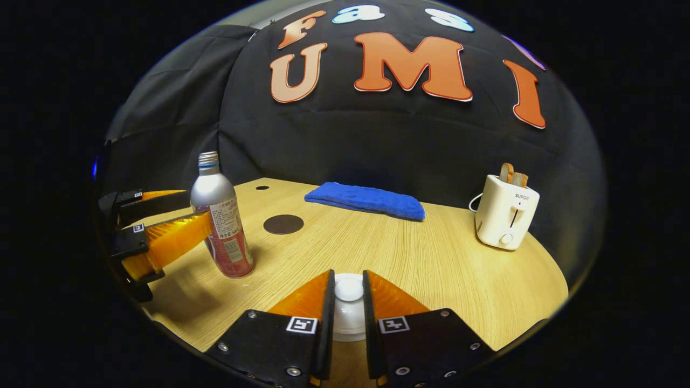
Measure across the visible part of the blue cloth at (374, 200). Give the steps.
Actual span: about 37.4 cm
Edge pixels: (313, 190), (423, 209)
Span in pixels = sqrt((423 - 313)^2 + (209 - 190)^2) = 112 px
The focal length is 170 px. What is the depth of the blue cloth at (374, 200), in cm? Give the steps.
Distance = focal length * actual span / span in pixels = 170 * 37.4 / 112 = 56.8 cm
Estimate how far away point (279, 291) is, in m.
0.204
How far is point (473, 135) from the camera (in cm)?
38.9
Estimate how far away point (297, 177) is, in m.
0.770
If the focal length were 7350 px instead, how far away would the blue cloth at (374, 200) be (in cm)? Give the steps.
Distance = focal length * actual span / span in pixels = 7350 * 37.4 / 112 = 2454.4 cm
